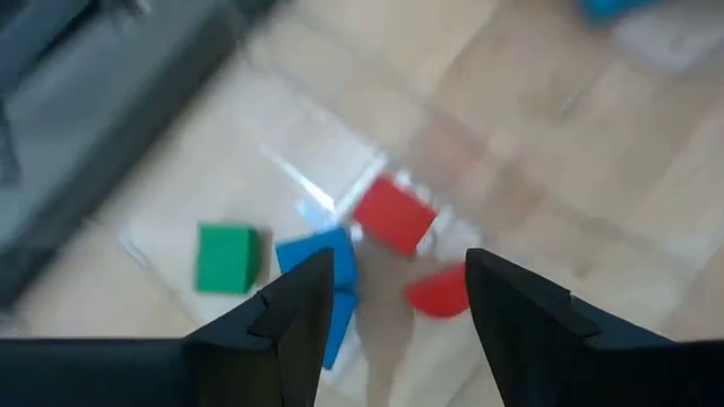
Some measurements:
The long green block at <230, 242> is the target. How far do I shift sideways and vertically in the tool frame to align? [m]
left by 0.08m and down by 0.03m

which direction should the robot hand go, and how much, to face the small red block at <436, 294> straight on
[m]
right by 0.02m and down by 0.05m

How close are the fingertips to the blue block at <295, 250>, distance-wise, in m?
around 0.09m

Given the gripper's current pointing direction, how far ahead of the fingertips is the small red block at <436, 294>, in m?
around 0.06m

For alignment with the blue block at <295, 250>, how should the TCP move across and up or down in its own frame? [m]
left by 0.05m and down by 0.03m

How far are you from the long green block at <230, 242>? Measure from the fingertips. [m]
around 0.12m

